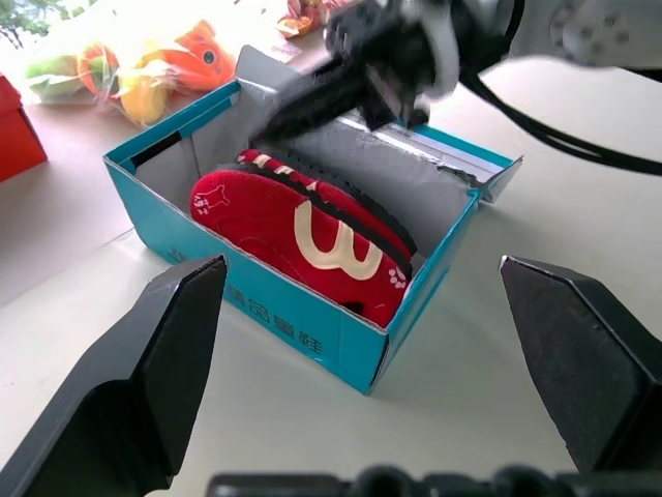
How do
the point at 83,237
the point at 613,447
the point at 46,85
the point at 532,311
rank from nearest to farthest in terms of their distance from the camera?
the point at 613,447, the point at 532,311, the point at 83,237, the point at 46,85

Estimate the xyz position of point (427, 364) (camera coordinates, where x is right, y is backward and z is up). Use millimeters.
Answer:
(65, -273, -77)

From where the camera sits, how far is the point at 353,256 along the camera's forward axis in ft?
0.824

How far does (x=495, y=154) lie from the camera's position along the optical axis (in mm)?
365

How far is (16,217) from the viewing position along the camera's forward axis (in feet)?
1.123

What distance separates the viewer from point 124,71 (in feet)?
1.272

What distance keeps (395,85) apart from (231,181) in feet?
0.384

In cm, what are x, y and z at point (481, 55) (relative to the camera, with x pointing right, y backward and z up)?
(8.0, -21.4, 10.4)

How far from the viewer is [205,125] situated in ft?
1.044

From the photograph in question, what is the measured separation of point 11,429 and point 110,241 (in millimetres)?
145

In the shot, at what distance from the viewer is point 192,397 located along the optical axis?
7.7cm

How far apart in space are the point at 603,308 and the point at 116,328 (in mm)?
82

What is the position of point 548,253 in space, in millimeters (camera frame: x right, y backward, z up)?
(183, -341, -2)

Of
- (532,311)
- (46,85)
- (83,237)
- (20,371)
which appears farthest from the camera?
(46,85)

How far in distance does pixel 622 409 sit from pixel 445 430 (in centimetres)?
20.4

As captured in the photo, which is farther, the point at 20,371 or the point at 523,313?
the point at 20,371

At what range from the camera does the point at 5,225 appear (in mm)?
336

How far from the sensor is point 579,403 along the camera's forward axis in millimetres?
70

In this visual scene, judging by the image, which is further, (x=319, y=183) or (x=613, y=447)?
(x=319, y=183)

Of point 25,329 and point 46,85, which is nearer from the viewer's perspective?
point 25,329

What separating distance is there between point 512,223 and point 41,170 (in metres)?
0.438

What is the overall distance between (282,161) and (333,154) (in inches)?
1.59

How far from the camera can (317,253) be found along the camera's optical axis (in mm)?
252
